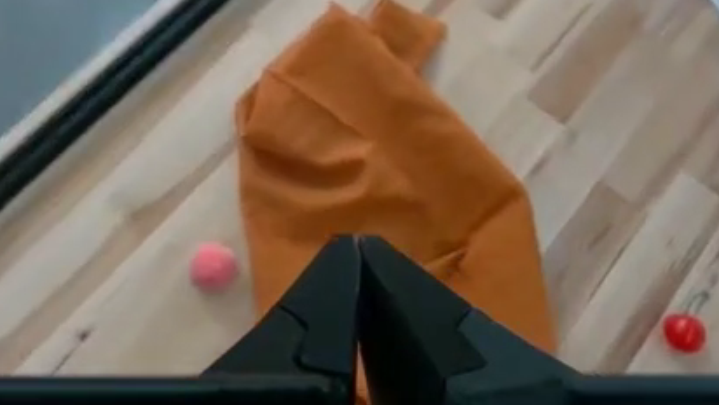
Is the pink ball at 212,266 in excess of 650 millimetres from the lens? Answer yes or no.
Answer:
No.
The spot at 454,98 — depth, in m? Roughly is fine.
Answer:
That's 0.46 metres.
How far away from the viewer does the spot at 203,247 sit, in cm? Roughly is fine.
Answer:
About 40 centimetres from the camera.
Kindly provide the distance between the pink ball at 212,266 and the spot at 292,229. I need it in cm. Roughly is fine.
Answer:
Approximately 6 centimetres.
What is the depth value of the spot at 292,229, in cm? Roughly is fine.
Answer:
I'd estimate 41 centimetres.
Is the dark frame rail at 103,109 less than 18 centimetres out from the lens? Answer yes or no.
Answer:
No.
